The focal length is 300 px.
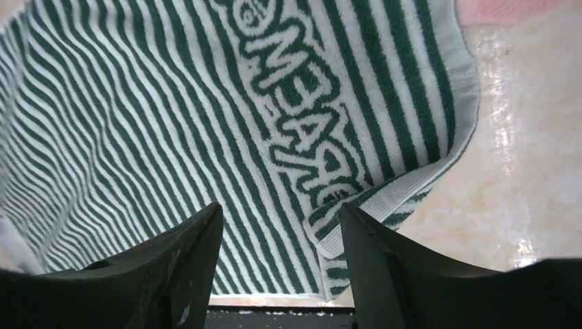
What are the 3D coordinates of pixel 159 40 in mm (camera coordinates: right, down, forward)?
(-105, -101, 235)

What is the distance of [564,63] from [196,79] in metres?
0.238

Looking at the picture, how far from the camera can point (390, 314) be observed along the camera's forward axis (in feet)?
0.262

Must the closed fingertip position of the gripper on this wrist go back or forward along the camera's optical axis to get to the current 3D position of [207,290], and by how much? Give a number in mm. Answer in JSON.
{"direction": "back", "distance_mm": 30}

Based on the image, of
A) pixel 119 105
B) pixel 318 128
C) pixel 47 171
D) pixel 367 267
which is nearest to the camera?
pixel 367 267

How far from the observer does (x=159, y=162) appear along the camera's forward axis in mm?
288

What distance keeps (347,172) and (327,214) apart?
0.036 m

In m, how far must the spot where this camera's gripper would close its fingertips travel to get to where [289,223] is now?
0.122

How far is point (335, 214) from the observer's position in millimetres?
216

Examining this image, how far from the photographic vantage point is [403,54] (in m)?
0.183

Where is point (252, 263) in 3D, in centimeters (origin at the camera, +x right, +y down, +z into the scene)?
(-4.0, 10.0, 30.5)

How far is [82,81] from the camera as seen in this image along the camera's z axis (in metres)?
0.283

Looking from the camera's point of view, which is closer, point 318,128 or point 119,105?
point 318,128

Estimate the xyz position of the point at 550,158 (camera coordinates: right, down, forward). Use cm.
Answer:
(15.8, -0.5, 17.9)

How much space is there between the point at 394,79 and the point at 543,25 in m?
0.078

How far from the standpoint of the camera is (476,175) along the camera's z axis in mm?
197

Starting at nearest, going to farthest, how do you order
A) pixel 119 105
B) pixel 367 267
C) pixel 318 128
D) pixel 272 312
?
pixel 367 267
pixel 318 128
pixel 119 105
pixel 272 312

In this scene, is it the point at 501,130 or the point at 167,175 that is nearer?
the point at 501,130

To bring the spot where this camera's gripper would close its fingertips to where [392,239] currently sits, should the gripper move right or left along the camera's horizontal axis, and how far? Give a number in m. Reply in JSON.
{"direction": "right", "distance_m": 0.037}

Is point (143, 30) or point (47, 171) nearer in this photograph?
point (143, 30)

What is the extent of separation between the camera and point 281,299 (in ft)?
1.025

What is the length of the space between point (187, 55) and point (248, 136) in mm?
79

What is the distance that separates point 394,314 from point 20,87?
1.369ft

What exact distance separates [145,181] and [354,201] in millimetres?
221

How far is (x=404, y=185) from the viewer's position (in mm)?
183

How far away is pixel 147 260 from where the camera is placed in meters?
0.076

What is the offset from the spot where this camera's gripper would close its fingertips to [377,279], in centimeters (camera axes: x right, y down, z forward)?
(3.0, 1.5, -5.8)
